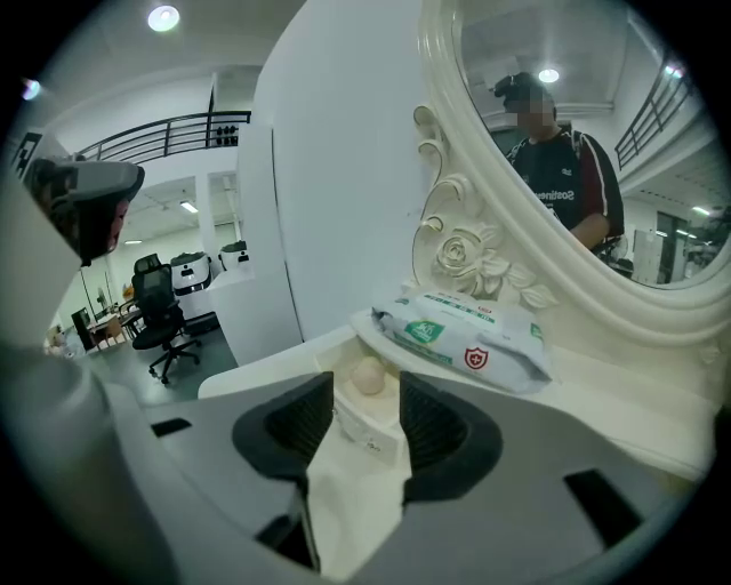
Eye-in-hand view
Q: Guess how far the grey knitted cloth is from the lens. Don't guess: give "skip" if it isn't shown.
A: skip
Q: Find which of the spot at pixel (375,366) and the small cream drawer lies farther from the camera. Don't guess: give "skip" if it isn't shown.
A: The spot at pixel (375,366).
